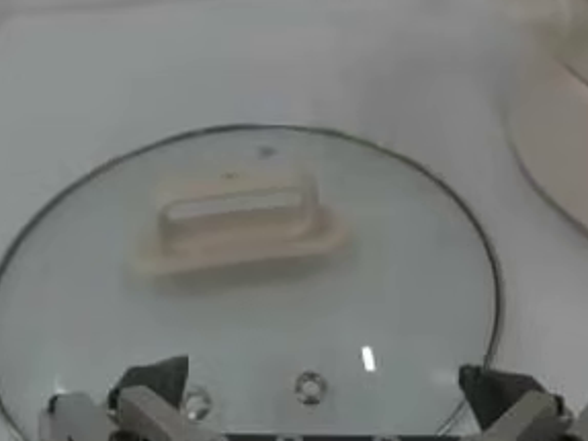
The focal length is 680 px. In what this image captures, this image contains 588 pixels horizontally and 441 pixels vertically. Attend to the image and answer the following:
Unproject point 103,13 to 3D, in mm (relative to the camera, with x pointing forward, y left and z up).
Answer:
(628, 178, 193)

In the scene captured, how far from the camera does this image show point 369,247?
37.7 cm

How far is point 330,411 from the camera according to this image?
29.6 centimetres

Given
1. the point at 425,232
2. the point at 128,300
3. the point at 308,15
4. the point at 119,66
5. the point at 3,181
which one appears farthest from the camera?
the point at 308,15

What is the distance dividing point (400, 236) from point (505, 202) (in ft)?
0.248

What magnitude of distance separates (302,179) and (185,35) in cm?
30.4

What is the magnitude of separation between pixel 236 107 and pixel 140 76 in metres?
0.095

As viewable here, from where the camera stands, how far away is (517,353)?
12.87 inches

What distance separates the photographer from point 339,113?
0.489 m

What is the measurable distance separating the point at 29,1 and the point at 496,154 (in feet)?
1.457

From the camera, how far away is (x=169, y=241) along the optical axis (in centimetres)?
35.0

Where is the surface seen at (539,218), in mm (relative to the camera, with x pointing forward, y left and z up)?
(399, -144, 1)

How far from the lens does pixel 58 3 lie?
62.5 centimetres

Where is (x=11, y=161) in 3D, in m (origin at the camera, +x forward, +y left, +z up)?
(0.466, 0.196, 0.041)

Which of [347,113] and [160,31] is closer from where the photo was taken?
[347,113]

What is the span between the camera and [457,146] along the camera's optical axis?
0.457 m

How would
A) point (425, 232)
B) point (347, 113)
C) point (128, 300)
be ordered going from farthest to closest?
1. point (347, 113)
2. point (425, 232)
3. point (128, 300)

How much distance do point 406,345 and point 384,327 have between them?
15 mm

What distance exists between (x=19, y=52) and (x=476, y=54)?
0.389 metres

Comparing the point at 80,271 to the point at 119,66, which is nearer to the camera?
the point at 80,271

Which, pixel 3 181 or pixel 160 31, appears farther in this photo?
pixel 160 31

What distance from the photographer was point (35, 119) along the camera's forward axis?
1.646 feet

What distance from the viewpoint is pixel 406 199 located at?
1.343ft
